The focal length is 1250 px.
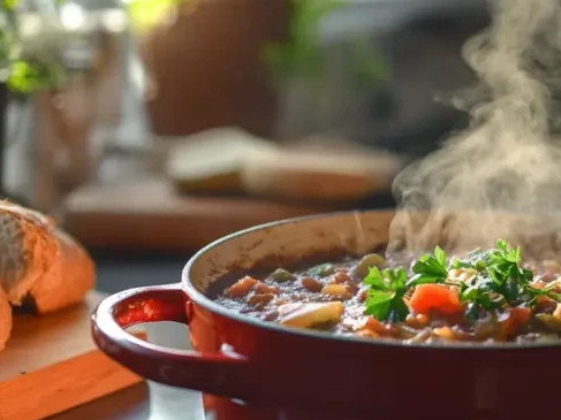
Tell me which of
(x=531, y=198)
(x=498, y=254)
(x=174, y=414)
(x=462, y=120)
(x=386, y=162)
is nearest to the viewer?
(x=498, y=254)

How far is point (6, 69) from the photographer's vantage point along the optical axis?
1.42 meters

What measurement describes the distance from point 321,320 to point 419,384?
159 millimetres

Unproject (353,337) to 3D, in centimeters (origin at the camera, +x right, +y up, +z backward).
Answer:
(4, -7, -70)

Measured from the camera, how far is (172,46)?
2.09 m

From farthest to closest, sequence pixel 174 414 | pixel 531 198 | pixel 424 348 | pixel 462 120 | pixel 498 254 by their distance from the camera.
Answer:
pixel 462 120, pixel 531 198, pixel 174 414, pixel 498 254, pixel 424 348

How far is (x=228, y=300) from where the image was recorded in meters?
0.93

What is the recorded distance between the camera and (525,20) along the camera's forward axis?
254 centimetres

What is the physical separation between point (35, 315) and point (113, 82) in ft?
2.38

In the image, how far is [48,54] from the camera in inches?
62.7

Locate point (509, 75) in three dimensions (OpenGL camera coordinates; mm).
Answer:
(314, 185, -1701)

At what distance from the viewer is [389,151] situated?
2.21 metres

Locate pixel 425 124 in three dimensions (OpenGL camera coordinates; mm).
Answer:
(292, 172, -2510)

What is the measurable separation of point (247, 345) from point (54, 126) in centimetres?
100

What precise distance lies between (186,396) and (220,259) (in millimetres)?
211

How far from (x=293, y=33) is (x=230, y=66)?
0.14m

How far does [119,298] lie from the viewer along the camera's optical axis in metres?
0.84

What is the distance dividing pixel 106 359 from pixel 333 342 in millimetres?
409

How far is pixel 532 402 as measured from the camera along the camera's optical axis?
69 centimetres

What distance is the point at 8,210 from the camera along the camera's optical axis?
111 centimetres

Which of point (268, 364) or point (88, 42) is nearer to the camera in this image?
point (268, 364)

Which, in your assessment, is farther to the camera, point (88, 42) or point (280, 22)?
point (280, 22)
